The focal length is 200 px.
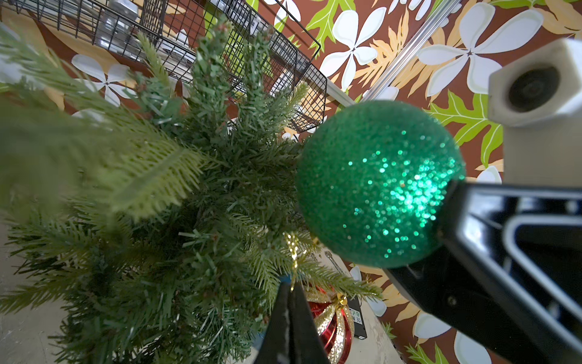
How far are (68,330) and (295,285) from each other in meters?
0.153

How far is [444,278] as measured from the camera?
11.7 cm

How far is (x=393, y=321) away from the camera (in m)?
0.686

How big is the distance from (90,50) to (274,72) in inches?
13.57

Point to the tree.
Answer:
[188,221]

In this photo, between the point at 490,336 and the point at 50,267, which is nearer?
the point at 490,336

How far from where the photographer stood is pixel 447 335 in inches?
23.13

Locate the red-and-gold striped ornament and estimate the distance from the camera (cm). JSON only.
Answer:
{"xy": [331, 321], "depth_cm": 17.6}

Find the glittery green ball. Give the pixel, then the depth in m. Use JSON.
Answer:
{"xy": [378, 182], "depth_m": 0.056}

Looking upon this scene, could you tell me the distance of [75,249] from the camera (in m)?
0.139

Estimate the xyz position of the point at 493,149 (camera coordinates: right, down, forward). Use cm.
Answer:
(55.2, -7.6, 55.1)

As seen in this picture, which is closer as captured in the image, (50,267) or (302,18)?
(50,267)

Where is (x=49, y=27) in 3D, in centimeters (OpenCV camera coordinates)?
(-35.3, -20.9, 29.7)

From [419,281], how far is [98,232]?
21.6 centimetres

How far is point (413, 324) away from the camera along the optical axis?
64.9 centimetres

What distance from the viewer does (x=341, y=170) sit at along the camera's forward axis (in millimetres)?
60

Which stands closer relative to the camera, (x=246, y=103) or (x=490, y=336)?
(x=490, y=336)

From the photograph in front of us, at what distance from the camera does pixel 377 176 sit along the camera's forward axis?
0.056 metres

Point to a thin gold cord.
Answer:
(294, 252)

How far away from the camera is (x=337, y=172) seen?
0.061 m

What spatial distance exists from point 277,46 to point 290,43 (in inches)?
1.17
